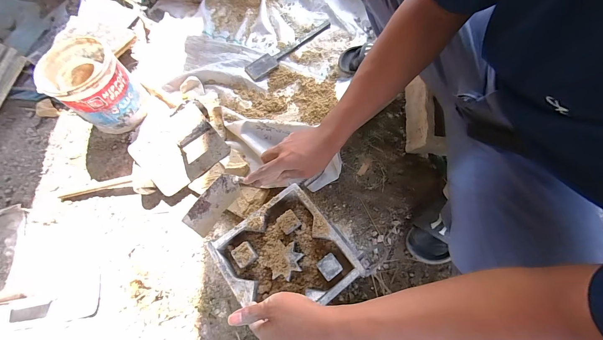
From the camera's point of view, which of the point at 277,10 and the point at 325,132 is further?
the point at 277,10

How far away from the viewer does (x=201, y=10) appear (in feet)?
3.092

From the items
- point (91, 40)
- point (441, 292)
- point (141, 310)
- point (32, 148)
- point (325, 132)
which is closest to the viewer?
point (441, 292)

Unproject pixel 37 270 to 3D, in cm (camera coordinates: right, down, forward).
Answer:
(-67.3, 25.6, 68.3)

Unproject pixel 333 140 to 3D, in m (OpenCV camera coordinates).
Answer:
(0.051, -0.049, 0.436)

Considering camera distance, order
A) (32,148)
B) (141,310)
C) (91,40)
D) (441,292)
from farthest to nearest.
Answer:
(32,148), (91,40), (141,310), (441,292)

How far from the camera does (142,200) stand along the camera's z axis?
2.393ft

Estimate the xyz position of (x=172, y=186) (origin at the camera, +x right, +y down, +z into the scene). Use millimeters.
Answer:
(-341, 44, 706)

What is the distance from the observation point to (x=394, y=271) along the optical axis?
0.640 metres

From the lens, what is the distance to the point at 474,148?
0.450 m

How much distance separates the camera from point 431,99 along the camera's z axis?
1.999 ft

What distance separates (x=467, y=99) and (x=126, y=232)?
2.696 feet

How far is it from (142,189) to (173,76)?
1.228 feet

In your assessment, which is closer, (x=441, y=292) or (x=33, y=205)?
(x=441, y=292)

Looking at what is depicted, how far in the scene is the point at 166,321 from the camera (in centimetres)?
62.7

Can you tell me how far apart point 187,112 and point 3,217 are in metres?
0.575

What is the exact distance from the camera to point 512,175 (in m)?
0.399

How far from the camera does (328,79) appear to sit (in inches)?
32.92

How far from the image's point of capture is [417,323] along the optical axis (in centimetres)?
28.4

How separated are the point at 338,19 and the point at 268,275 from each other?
0.826m

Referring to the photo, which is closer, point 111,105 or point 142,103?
point 111,105

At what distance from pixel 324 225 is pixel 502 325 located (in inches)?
12.95

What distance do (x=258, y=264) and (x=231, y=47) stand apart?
692mm
